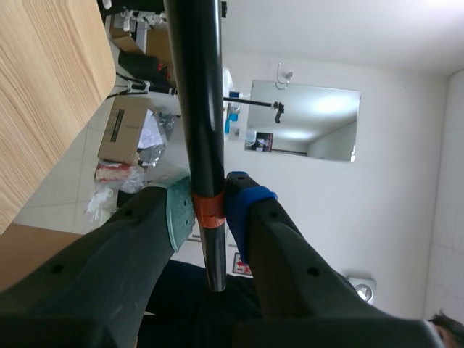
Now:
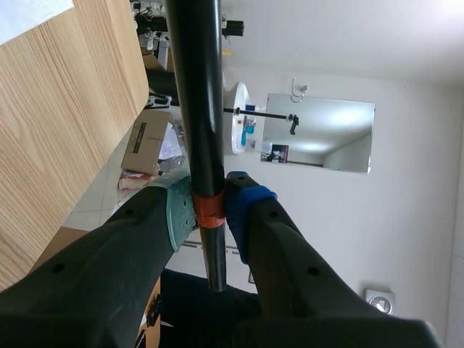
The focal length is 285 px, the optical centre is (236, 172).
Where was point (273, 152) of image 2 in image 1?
[258, 140]
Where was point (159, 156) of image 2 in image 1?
[139, 145]
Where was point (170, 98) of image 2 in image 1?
[148, 83]
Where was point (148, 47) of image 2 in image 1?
[125, 28]
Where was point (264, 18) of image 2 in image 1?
out of view
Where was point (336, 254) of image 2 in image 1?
[319, 243]
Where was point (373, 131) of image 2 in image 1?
[358, 120]
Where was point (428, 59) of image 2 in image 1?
[414, 46]
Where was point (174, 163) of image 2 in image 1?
[154, 152]
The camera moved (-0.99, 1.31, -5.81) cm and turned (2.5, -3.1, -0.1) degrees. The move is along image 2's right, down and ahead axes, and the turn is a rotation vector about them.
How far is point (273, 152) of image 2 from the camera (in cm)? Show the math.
Match in image 1: (258, 140)
Lens distortion: small
With the camera's turn undone = (258, 140) rotated by (-2.5, 3.1, 0.1) degrees = (274, 152)
Shift in x = 274 − 273 = 1 px, too small to triangulate
Depth ≈ 240.9 cm
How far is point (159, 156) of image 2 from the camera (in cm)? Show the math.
Match in image 1: (139, 145)
Lens distortion: small
With the camera's turn undone = (139, 145) rotated by (-2.5, 3.1, 0.1) degrees = (156, 158)
Shift in x = 156 − 159 = -3 px, too small to triangulate
Depth ≈ 199.2 cm
